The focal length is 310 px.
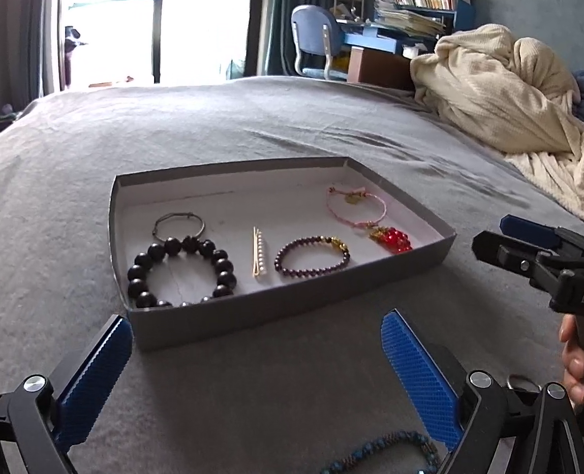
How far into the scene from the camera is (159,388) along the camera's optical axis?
0.15m

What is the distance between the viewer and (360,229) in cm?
32.7

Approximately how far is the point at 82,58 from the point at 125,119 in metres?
2.54

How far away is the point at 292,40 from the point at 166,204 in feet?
7.48

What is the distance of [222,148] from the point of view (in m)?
0.47

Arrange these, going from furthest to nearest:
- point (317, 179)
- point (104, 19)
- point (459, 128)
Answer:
point (104, 19) → point (459, 128) → point (317, 179)

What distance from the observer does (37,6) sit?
1152 millimetres

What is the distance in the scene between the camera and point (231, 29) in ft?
7.24

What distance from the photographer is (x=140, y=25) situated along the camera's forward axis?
2.01m

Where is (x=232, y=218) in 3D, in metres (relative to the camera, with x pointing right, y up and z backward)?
(-0.058, 0.018, -0.304)

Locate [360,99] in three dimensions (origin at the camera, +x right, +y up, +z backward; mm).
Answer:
(256, 489, -1034)

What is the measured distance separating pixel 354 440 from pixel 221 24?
2834 millimetres

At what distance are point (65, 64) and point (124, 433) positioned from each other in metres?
2.93

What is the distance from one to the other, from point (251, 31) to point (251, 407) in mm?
2721

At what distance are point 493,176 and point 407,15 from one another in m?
0.97

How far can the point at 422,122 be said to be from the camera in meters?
0.96

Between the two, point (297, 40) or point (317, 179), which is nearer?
point (317, 179)

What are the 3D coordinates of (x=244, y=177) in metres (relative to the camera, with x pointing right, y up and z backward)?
(-0.054, 0.068, -0.350)

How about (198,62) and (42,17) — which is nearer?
(42,17)

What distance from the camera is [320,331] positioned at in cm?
20.4

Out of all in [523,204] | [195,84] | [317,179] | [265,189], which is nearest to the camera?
[265,189]

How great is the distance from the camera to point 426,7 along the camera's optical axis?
1353 mm

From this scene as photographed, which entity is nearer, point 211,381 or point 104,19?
point 211,381
